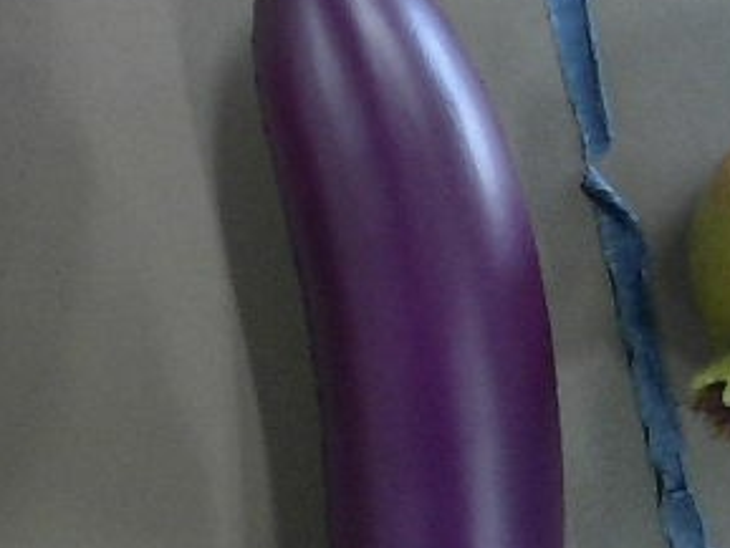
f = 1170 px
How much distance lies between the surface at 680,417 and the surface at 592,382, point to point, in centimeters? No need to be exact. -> Roughly 2cm.
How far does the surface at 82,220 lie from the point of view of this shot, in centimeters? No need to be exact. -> Roughly 22cm.
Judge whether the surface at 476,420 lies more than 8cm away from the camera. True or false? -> True.
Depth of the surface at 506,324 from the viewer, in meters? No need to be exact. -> Roughly 0.21m.
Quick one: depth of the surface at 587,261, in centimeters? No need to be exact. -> Roughly 25cm.
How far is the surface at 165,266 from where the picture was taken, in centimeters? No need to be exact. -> Roughly 23cm.
